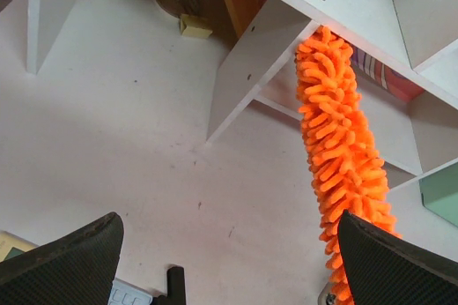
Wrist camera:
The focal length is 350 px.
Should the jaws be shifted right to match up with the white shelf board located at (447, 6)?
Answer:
yes
